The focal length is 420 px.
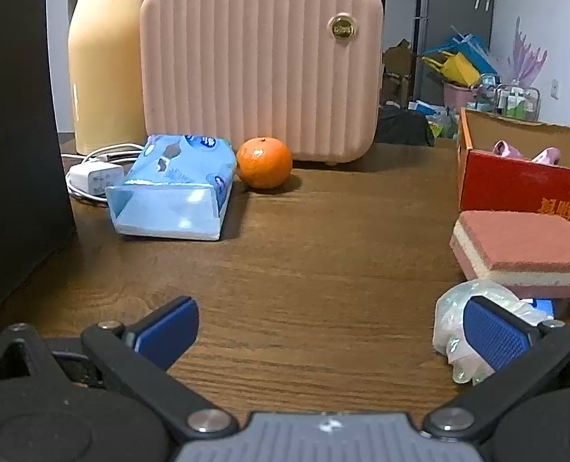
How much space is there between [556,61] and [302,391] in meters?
2.00

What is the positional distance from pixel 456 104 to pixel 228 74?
238.7 cm

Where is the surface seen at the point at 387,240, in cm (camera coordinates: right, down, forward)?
(9.2, 0.9, 36.7)

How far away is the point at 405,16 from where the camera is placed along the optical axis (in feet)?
13.26

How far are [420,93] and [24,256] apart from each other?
2.98m

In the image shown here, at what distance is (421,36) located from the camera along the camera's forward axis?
2.62 m

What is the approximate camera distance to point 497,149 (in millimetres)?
438

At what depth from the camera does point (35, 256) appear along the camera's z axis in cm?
31.7

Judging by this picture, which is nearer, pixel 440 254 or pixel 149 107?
pixel 440 254

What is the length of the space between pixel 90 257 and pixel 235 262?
0.432ft

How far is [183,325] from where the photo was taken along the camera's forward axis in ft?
0.43

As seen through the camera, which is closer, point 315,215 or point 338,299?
point 338,299

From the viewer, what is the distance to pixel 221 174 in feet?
1.24

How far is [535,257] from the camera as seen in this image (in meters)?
0.23

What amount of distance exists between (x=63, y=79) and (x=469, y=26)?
10.082 ft

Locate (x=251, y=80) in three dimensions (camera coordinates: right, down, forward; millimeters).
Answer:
(-42, -177, 468)

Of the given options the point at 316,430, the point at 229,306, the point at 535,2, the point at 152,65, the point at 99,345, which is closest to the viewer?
the point at 316,430

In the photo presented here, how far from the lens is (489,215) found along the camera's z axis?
27.8cm

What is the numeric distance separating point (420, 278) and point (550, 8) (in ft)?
6.61

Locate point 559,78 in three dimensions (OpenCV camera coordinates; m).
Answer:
(1.249, -0.692, 1.513)

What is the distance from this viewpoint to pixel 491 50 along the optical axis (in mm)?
2479

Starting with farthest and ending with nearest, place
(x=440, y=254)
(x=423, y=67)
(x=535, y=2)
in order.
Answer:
(x=423, y=67) > (x=535, y=2) > (x=440, y=254)

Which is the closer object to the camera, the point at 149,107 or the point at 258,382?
the point at 258,382
